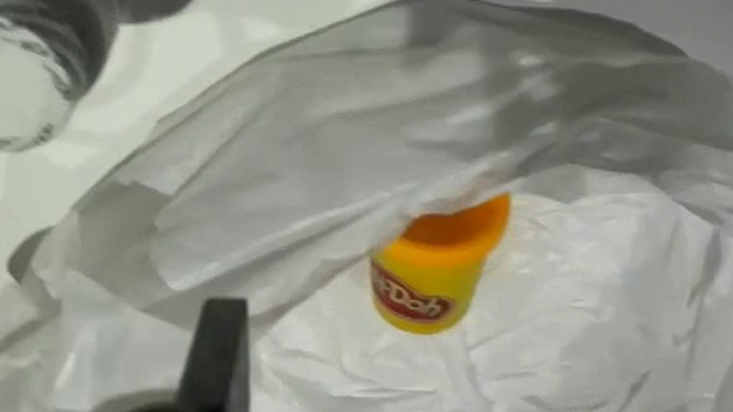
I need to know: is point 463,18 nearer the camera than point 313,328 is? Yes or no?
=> Yes
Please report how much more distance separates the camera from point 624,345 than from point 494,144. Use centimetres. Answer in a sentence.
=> The offset in depth of point 624,345 relative to point 494,144 is 13.2 centimetres.
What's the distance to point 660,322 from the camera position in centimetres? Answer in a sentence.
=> The distance between the lens and point 660,322 is 37.2 centimetres.
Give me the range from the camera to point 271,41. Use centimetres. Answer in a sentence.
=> Judging by eye, point 271,41 is 30.7 centimetres from the camera.
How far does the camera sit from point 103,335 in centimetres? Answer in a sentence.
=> The depth of point 103,335 is 26.8 centimetres.
